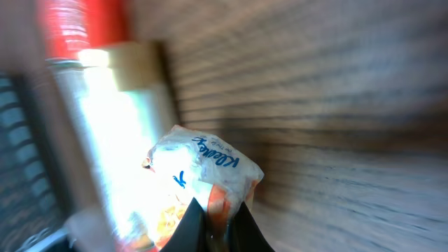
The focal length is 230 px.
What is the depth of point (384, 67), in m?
0.080
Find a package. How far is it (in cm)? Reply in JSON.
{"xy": [201, 169], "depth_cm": 8.9}
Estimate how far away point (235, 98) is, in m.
0.127
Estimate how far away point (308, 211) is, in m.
0.118
